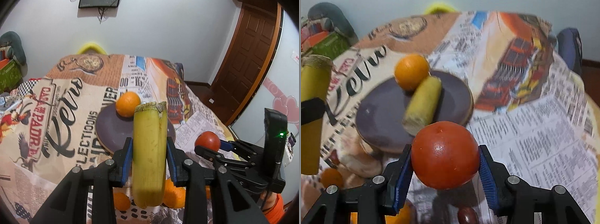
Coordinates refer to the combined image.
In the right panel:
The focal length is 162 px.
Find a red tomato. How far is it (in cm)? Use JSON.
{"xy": [445, 155], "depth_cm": 9.1}
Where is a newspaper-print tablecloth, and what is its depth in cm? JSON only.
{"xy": [540, 125], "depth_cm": 19.8}
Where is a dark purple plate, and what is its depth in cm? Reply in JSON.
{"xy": [381, 116], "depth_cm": 25.8}
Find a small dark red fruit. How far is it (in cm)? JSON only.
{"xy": [468, 215], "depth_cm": 13.6}
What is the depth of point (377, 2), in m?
1.092
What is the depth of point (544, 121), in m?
0.201
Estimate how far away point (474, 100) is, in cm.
25.4
